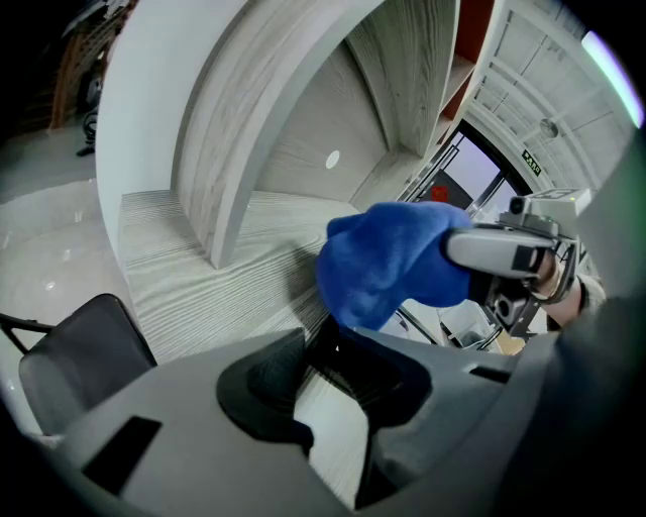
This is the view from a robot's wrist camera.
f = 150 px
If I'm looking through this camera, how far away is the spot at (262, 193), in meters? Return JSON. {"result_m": 0.245}
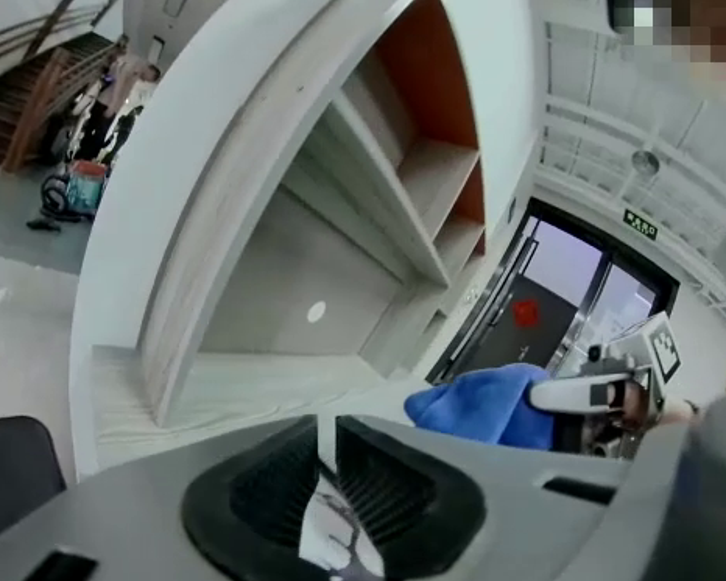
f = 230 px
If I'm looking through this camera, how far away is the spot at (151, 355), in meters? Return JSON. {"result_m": 0.188}
